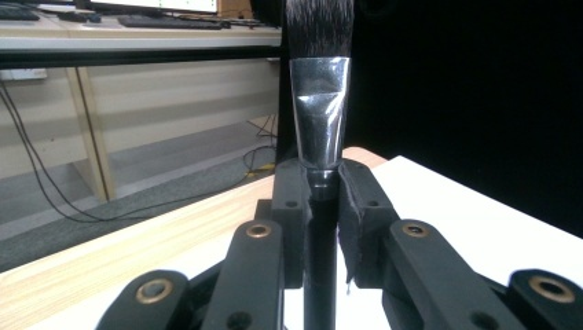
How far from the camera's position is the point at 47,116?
105.2 cm

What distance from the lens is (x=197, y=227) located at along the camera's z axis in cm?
37.9

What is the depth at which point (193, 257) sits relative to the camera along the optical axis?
314mm

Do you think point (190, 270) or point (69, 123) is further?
point (69, 123)

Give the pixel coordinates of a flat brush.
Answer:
(319, 103)

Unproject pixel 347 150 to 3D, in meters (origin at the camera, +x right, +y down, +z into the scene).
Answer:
(0.116, -0.030, 0.628)

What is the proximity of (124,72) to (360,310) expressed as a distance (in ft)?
4.174

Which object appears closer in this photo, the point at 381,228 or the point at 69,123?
the point at 381,228

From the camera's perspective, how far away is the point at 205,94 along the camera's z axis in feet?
4.903

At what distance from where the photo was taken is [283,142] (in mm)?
1426

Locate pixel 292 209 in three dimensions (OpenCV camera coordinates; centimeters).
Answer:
(0.0, 1.1, 7.6)

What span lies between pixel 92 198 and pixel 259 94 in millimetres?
1002

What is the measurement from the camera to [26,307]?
0.869ft

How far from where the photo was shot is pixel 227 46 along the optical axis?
113.9 cm

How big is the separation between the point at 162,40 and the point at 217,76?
1.829 feet

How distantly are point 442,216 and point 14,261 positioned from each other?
1.371 meters

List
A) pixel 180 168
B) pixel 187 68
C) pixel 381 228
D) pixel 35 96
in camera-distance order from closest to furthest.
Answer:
pixel 381 228 → pixel 35 96 → pixel 187 68 → pixel 180 168

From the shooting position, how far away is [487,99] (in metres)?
0.875
